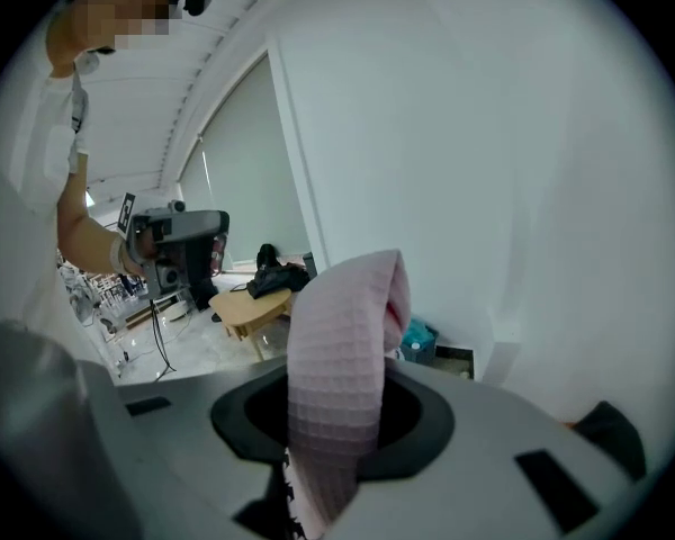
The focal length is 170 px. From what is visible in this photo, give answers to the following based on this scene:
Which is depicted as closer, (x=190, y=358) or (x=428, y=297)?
(x=428, y=297)

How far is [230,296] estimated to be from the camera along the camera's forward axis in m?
1.247

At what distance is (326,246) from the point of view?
3.325 ft

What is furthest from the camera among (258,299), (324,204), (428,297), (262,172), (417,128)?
(262,172)

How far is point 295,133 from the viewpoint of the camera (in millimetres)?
825

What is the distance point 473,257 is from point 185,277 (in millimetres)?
921

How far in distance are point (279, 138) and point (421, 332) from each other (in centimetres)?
159.5

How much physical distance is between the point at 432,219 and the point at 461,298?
39.2 centimetres

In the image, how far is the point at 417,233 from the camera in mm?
729

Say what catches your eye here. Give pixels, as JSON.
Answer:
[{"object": "cloth", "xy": [336, 361]}]

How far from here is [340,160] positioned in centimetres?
78.5

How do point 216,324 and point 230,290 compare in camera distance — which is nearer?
point 230,290

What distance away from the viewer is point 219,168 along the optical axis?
159.2 cm

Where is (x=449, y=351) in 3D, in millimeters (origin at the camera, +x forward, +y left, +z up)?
(742, -581, -419)

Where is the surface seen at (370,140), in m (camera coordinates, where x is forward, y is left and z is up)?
(0.681, -0.159, 0.609)

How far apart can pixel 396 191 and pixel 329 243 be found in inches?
18.47

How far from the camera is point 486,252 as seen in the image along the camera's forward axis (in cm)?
59.1

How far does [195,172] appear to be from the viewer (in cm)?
193.3
